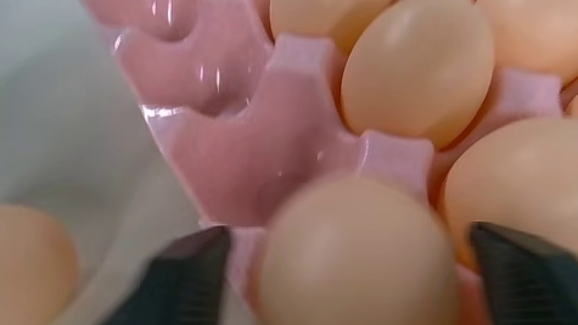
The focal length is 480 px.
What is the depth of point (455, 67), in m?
0.108
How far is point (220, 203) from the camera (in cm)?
12.0
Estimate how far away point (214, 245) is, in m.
0.086
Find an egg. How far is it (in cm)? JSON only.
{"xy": [357, 290], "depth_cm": 8.1}
